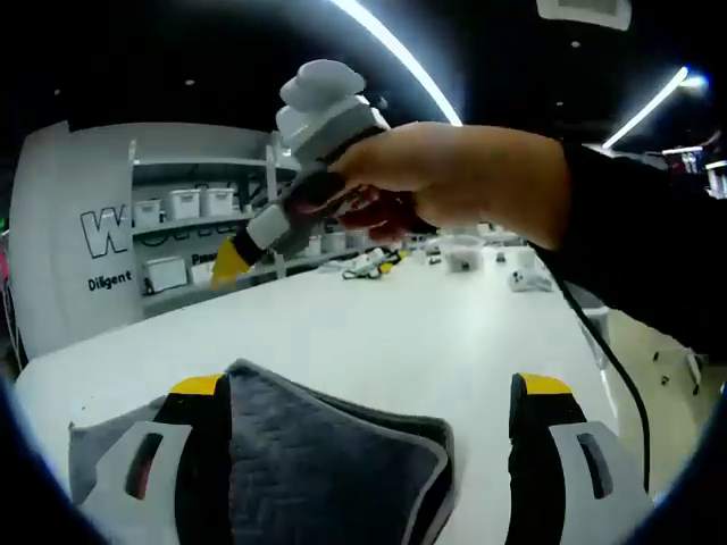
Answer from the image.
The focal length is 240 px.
The distance from the camera to the white table at pixel (375, 329) is 45.3 cm.
The grey folded towel at pixel (328, 454) has a depth from the camera of 15.6 cm.
Looking at the point at (464, 432) and the point at (427, 461), what sits nearer the lens is the point at (427, 461).
Of the pair the point at (172, 267) and the point at (235, 258), the one farther out is the point at (172, 267).
In this image, the depth of the point at (306, 283) is roughly 100.8 cm.
The point at (361, 240) sits 377.7 cm from the camera.
The range from the camera to the point at (251, 202) is 270.4 cm.
